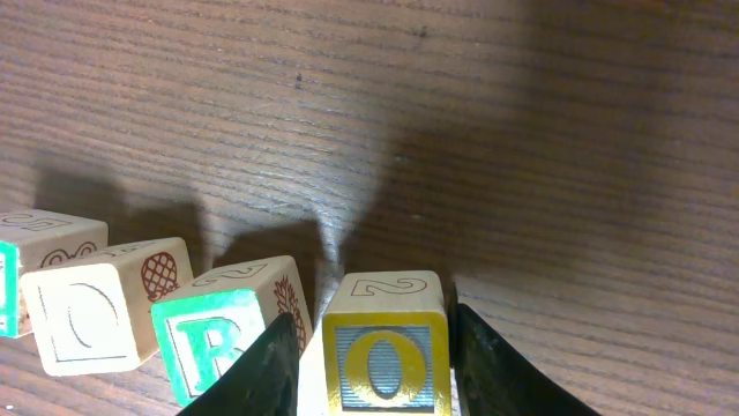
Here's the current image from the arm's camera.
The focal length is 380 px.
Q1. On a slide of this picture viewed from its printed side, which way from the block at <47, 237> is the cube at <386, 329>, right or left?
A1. right

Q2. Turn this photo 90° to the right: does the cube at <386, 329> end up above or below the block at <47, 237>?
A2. below

